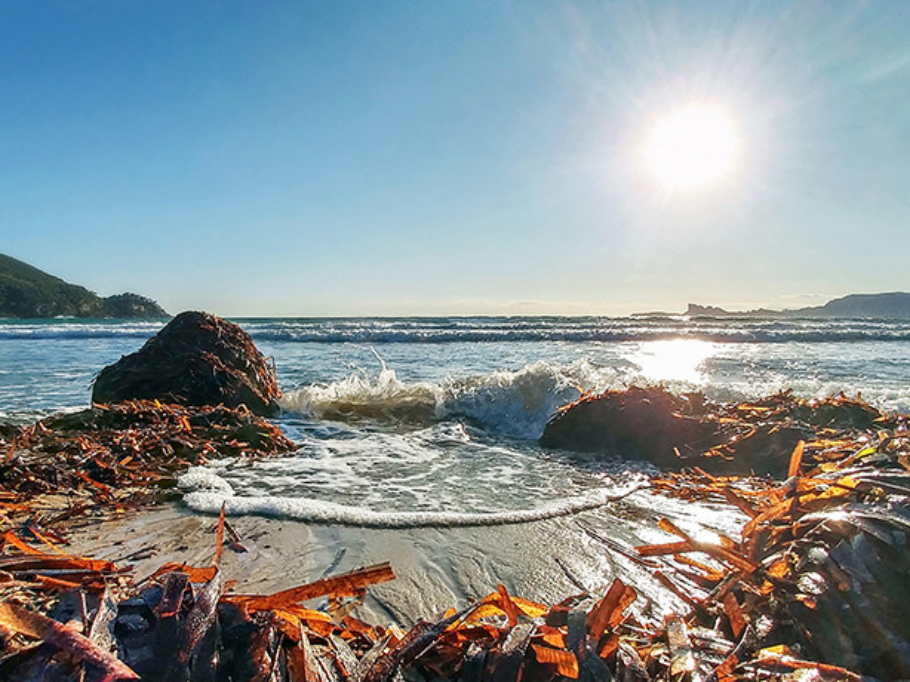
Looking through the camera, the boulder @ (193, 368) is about 379.2 centimeters away.
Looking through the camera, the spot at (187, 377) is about 375.9 centimeters away.
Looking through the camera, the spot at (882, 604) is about 111.7 centimeters away.
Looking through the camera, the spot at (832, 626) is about 111.6 centimeters away.
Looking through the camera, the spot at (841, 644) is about 109.9 centimeters away.
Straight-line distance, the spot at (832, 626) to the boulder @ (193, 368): 317.4 centimeters.
